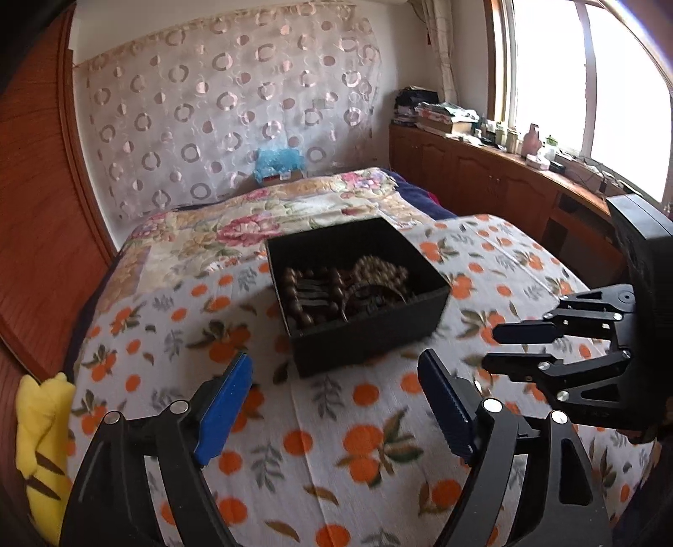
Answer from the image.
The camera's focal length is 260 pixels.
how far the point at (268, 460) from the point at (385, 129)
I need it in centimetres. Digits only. 232.4
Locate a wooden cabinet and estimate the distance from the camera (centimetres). (496, 177), 115.6 centimetres
